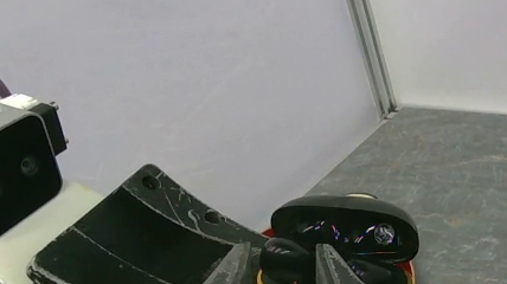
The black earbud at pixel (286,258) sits 10mm from the gripper's fingertips.
